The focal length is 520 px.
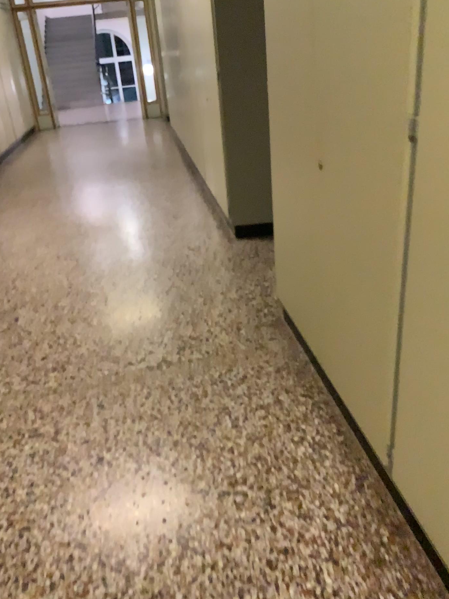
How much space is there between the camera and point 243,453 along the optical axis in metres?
1.92

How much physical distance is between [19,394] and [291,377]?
4.08 feet

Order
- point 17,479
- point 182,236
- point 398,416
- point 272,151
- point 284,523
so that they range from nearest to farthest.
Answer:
point 398,416, point 284,523, point 17,479, point 272,151, point 182,236

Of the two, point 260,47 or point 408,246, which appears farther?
point 260,47

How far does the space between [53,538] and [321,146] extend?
5.08 feet

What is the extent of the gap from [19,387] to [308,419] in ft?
4.43

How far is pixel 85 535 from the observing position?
166 cm

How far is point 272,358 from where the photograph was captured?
8.10ft

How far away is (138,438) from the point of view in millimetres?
2046

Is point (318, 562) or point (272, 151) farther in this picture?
point (272, 151)

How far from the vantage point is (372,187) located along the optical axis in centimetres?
139

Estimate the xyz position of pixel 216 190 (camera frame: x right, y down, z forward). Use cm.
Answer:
(-6, -87, 416)

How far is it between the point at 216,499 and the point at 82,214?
3701 mm

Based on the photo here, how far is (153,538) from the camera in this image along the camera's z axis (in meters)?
1.63

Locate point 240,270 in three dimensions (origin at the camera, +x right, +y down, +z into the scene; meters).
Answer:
(0.11, -0.19, 3.42)

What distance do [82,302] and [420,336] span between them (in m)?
2.38

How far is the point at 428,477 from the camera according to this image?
1.32 metres

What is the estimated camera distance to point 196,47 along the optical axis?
4.33 meters

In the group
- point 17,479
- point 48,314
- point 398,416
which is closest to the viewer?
point 398,416

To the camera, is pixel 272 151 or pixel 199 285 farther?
pixel 199 285

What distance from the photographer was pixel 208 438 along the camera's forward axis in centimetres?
201

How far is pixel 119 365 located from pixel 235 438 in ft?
2.63

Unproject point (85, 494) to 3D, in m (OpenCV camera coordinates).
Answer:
(-0.48, 0.67, 1.81)
